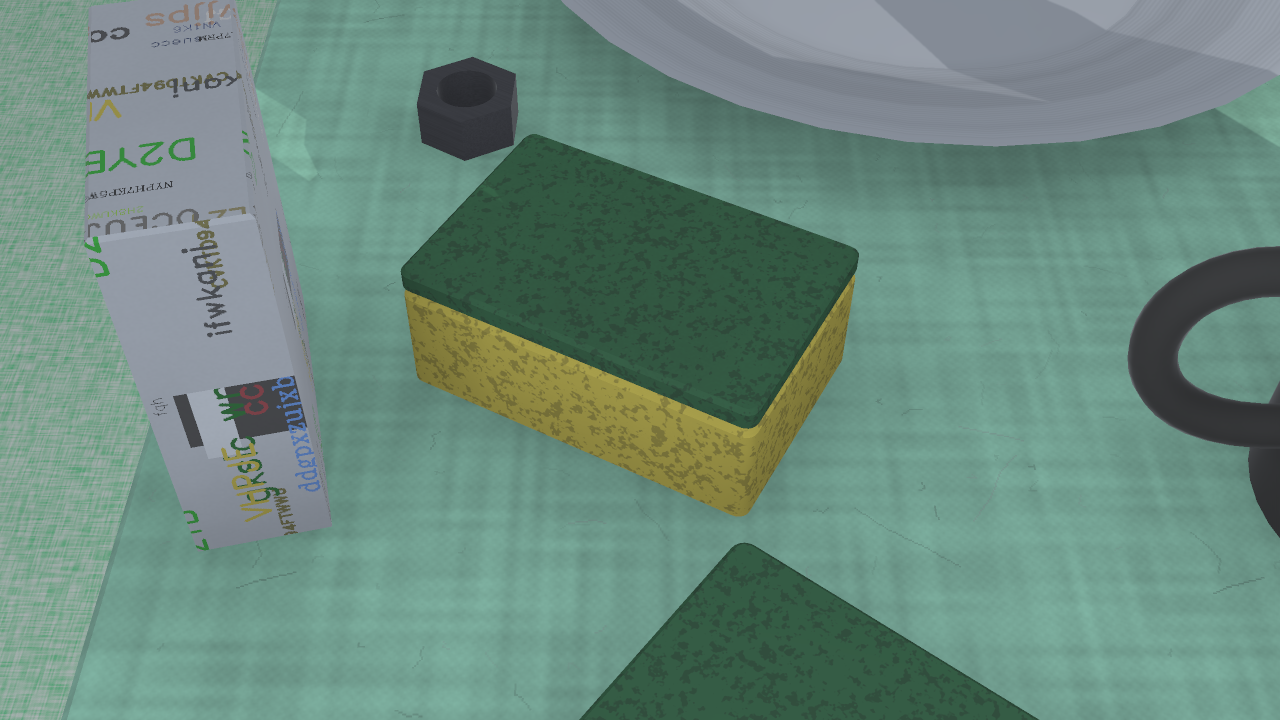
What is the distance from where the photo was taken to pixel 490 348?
0.319 m

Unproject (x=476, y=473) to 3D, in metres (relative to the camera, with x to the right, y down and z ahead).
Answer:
(-0.037, 0.025, 0.326)

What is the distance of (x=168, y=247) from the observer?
249 millimetres

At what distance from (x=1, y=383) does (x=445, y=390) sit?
1.192 meters

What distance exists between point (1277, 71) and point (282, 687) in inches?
11.99

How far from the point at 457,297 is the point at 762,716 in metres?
0.115

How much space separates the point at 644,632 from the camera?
0.298 m

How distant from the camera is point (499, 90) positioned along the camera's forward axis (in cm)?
39.9

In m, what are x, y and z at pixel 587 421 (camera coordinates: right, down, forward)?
(-0.012, 0.014, 0.319)

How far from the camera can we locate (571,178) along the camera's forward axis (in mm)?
338

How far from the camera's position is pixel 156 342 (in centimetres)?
26.4

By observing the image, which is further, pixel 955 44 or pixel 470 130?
pixel 955 44

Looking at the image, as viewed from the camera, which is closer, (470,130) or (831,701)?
(831,701)

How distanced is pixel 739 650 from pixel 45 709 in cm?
104.7

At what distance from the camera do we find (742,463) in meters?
0.302

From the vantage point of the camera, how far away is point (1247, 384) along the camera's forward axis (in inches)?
13.62

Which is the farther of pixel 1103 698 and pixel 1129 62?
pixel 1129 62

